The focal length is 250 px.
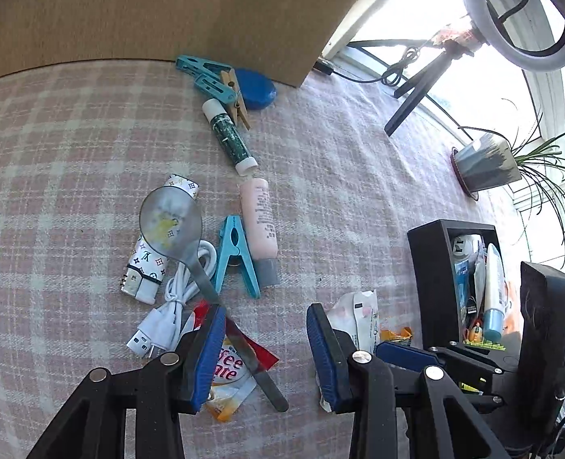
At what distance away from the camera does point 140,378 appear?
0.193 ft

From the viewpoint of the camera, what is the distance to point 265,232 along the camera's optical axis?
0.15m

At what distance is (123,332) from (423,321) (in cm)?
25.6

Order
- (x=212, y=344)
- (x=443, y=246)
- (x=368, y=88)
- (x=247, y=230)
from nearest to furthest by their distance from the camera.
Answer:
(x=212, y=344)
(x=247, y=230)
(x=443, y=246)
(x=368, y=88)

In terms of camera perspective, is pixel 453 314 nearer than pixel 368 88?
Yes

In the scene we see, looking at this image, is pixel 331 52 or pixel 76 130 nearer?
pixel 76 130

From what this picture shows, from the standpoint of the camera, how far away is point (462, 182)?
1.220 ft

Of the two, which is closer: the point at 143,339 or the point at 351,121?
the point at 143,339

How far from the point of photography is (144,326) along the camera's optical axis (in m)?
0.11

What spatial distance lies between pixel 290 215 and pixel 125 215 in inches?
4.17

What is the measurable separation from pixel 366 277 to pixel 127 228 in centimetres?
17.2

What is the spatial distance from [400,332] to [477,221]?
1.183 ft

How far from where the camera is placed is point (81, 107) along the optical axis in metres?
0.12

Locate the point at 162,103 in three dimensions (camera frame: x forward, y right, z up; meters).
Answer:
(0.150, -0.085, 0.093)

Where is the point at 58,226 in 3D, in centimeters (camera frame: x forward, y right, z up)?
(9.8, -12.5, 0.4)

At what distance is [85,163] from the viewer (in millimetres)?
114

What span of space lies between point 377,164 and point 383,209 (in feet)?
0.17

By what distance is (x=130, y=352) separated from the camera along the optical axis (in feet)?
0.33

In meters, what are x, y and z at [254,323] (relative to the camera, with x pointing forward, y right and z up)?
(0.138, -0.016, -0.055)

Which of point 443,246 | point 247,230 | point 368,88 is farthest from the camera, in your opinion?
point 368,88

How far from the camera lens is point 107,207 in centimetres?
11.6

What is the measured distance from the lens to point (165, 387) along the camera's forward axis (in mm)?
58

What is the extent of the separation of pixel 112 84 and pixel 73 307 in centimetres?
16.1
